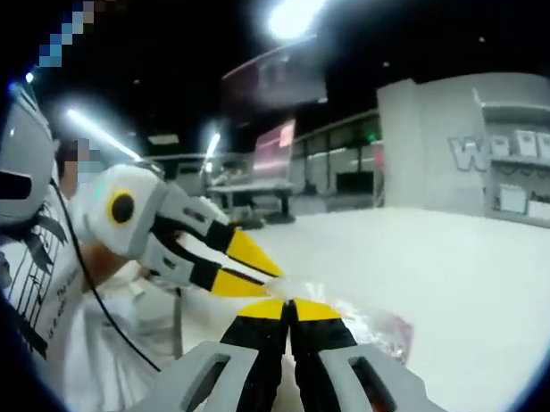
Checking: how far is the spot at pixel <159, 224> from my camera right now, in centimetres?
14.8 cm
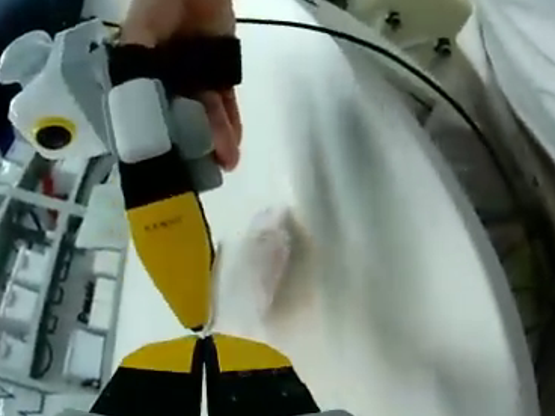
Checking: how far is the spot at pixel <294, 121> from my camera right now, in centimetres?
23.5 cm
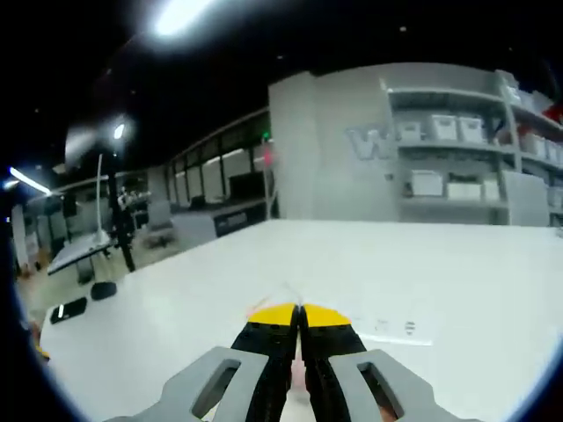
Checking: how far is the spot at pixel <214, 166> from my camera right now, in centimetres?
403.2 cm
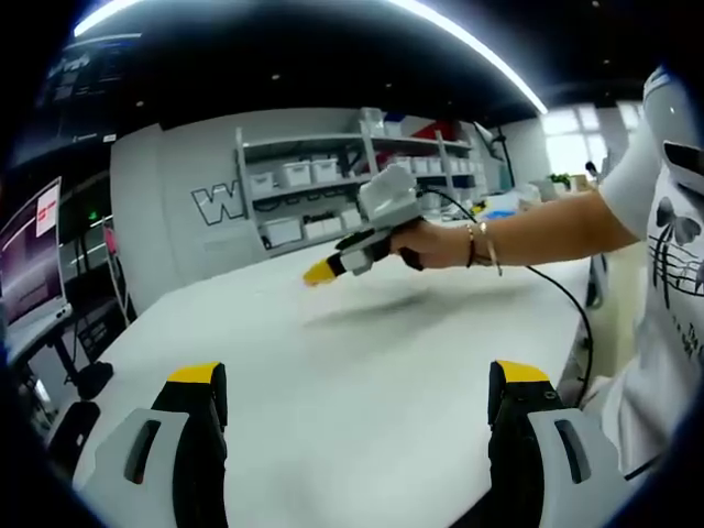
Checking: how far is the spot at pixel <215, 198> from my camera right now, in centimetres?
230.1 cm
